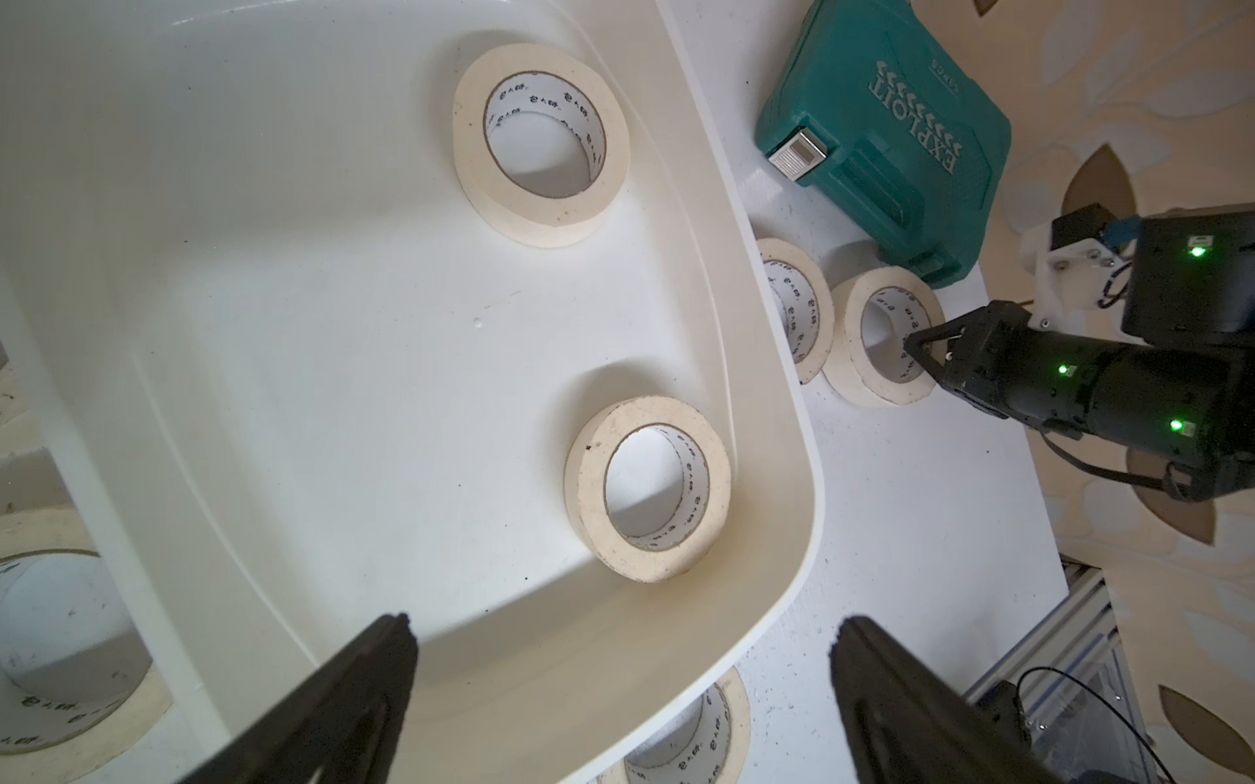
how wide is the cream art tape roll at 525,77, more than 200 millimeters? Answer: no
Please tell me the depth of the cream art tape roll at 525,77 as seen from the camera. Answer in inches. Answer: 11.3 inches
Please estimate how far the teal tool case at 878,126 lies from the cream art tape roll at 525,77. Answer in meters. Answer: 0.298 meters
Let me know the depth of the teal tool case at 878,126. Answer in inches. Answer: 14.8 inches
